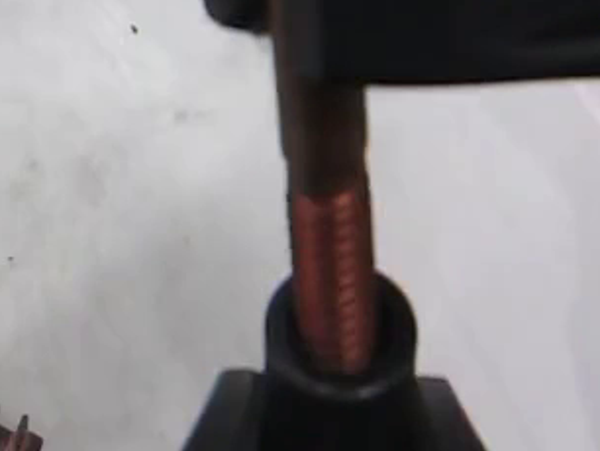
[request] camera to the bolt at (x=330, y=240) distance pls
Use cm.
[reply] 8.8
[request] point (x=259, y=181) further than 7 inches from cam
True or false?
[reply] True.
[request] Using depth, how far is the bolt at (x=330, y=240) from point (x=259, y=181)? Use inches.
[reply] 11.3
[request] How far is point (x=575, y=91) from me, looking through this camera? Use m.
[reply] 0.555
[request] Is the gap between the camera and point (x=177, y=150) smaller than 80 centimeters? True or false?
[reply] True.
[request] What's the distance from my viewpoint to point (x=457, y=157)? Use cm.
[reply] 45.5
